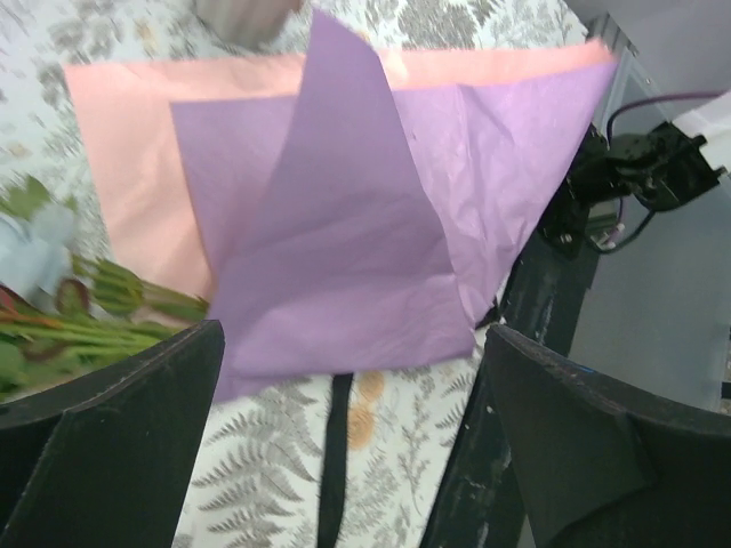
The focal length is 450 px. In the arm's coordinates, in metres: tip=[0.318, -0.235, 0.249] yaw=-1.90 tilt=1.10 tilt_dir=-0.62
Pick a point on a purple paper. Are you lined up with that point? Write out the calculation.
Purple paper: at (354, 273)
Where the gripper would land if lowered straight down: (234, 337)
Gap right in the image ≈ 0.077 m
Gap up in the image ≈ 0.045 m
Image right, in the arm's axes = (cos(yaw), sin(yaw)) = (cos(-1.90), sin(-1.90)) = (-0.323, -0.946)
Image up, in the arm's axes = (-sin(yaw), cos(yaw)) = (0.946, -0.323)
Move = gap right × image right + gap up × image up = 0.077 × (-0.323, -0.946) + 0.045 × (0.946, -0.323) = (0.018, -0.087) m
Target = tip + move = (0.318, -0.235) + (0.018, -0.087) = (0.336, -0.322) m
Length of the move = √(0.018² + (-0.087)²) = 0.089 m
Lined up (within 0.02 m)? 0.089 ≥ 0.02, so no
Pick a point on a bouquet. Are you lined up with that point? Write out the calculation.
Bouquet: at (74, 311)
Where the gripper would land if lowered straight down: (234, 337)
Gap right in the image ≈ -0.089 m
Gap up in the image ≈ 0.014 m
Image right, in the arm's axes = (cos(yaw), sin(yaw)) = (cos(-1.90), sin(-1.90)) = (-0.323, -0.946)
Image up, in the arm's axes = (-sin(yaw), cos(yaw)) = (0.946, -0.323)
Move = gap right × image right + gap up × image up = -0.089 × (-0.323, -0.946) + 0.014 × (0.946, -0.323) = (0.042, 0.080) m
Target = tip + move = (0.318, -0.235) + (0.042, 0.080) = (0.360, -0.155) m
Length of the move = √(0.042² + 0.080²) = 0.090 m
Lined up (within 0.02 m)? 0.090 ≥ 0.02, so no
